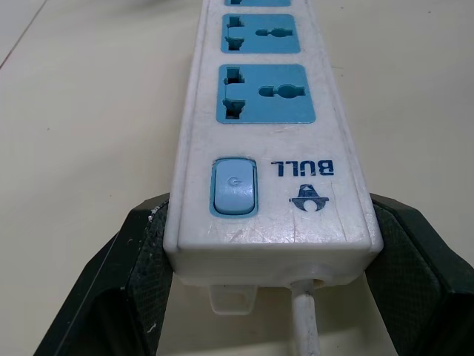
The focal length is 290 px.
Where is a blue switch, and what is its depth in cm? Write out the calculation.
Pixel: (234, 174)
Opposite edges: (211, 187), (255, 187)
Size in the image = 255 - 211 = 44 px
Actual size: about 1.2 cm
Depth = focal length * actual size / size in the image = 290 * 1.2 / 44 = 7.9 cm
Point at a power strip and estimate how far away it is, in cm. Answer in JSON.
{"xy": [272, 209], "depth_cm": 7.8}
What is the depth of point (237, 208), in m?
0.08
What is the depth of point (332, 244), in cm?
7.1
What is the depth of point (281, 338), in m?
0.09
